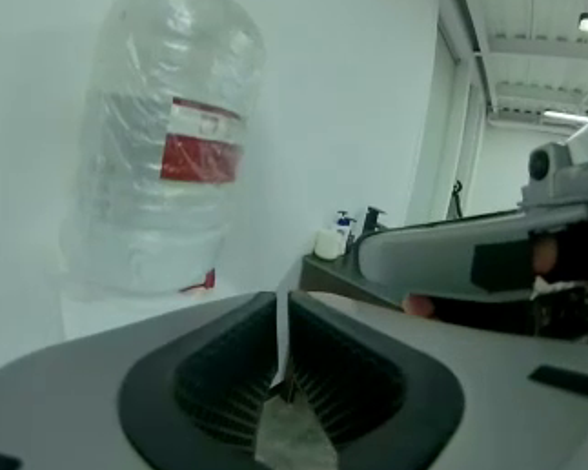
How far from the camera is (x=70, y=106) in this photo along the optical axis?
352mm

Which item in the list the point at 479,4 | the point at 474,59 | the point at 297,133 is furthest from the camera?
the point at 474,59

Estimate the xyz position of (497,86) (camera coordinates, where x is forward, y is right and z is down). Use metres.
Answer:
(3.365, 3.291, -2.150)

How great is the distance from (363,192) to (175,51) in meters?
1.056

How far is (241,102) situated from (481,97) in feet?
14.767

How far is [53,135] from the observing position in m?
0.353

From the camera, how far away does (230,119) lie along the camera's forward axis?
0.331 metres

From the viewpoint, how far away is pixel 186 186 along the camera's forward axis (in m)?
0.318

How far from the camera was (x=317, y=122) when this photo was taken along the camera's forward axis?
0.828 meters

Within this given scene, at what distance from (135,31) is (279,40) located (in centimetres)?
49.7

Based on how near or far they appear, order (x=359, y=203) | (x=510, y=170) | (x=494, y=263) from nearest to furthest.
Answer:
(x=494, y=263)
(x=359, y=203)
(x=510, y=170)

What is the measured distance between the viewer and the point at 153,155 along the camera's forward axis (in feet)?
0.932

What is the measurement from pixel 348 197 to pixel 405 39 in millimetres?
886

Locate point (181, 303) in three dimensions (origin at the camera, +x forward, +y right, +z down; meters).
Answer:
(0.428, -0.177, 0.114)

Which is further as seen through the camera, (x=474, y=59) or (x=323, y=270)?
(x=474, y=59)

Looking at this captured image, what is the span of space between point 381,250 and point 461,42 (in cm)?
322.1

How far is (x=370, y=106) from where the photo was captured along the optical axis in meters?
1.039

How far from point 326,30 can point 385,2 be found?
50.0cm

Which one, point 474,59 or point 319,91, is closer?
point 319,91

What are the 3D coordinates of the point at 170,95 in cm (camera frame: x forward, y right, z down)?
(26.6, -14.2, -15.4)

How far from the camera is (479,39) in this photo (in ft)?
6.831

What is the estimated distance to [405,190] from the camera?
162.6 centimetres

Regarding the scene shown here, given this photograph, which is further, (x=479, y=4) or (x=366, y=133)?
(x=479, y=4)
